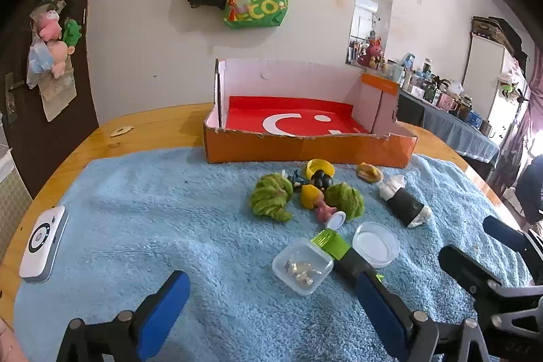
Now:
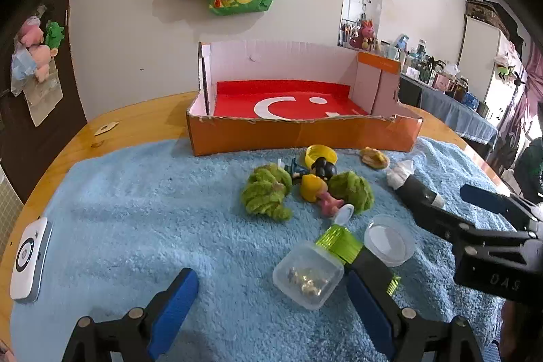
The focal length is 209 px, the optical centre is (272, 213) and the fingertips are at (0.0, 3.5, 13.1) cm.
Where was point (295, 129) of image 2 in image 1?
[299, 144]
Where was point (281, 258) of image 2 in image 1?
[280, 252]
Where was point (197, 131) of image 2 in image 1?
[211, 142]
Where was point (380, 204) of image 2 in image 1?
[371, 213]
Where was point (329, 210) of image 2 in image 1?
[324, 216]
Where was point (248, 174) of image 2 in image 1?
[255, 181]
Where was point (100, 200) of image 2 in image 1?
[119, 195]
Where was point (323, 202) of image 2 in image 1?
[319, 209]
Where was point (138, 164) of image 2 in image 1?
[156, 166]
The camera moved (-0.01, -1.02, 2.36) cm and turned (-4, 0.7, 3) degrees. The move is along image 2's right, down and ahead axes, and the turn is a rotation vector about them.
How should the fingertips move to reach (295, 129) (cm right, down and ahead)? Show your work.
Match in image 1: (299, 144)
Lens distortion: small
Without the rotation = (299, 144) rotated by (4, -0.7, -3) degrees = (293, 126)
Shift in y = 126 - 129 = -3 px, too small to triangulate
Estimated depth ≈ 18.9 cm
Right of the camera ≈ 2.3 cm
Down from the camera ≈ -8.1 cm
Offset = (right, down, depth) - fingertips = (2.3, -8.1, 18.9) - (0.0, 3.5, 13.1) = (2.3, -11.6, 5.8) cm
If I closed now, would that point be between the fingertips? no
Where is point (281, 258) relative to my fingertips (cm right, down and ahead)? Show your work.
Match in image 1: (280, 252)
Lens distortion: small
Without the rotation = (280, 252) rotated by (4, -0.7, -3) degrees = (279, 237)
Shift in y = 237 - 258 = -21 px
Pixels from centre = 237 - 213 = 24 px
Depth = (focal length × move down - pixels from centre × move ahead) / shift = (209 × (-1.02) - 24 × 2.36) / (-21) = (-213.18 - 56.64) / (-21) = -269.82 / (-21) = 12.8 cm
Right of the camera = (x - centre x) × depth / focal length = (281 - 272) × 12.8 / 209 = 0.6 cm
Down from the camera = (y - centre y) × depth / focal length = (258 - 213) × 12.8 / 209 = 2.8 cm
Offset = (right, down, depth) - fingertips = (0.6, 2.8, 12.8) - (0.0, 3.5, 13.1) = (0.6, -0.7, -0.3) cm
If I closed now, would that point be between the fingertips? yes
